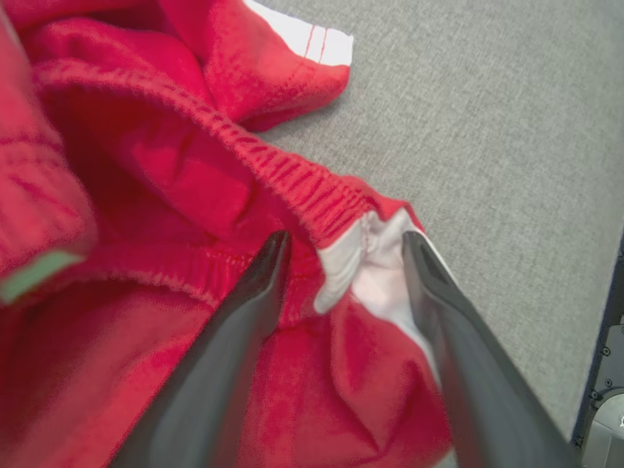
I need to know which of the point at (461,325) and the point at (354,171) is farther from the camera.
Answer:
the point at (354,171)
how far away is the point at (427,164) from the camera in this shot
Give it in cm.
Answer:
11.1 centimeters
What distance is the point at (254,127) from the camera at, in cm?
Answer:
10.7 centimeters
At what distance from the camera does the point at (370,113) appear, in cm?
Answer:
11.4 centimeters
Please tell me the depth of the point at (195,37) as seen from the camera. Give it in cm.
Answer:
10.0 centimeters
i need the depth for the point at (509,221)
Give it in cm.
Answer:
11.1 centimeters
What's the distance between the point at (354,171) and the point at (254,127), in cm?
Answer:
3.7 centimeters
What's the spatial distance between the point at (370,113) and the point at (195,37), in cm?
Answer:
6.2 centimeters
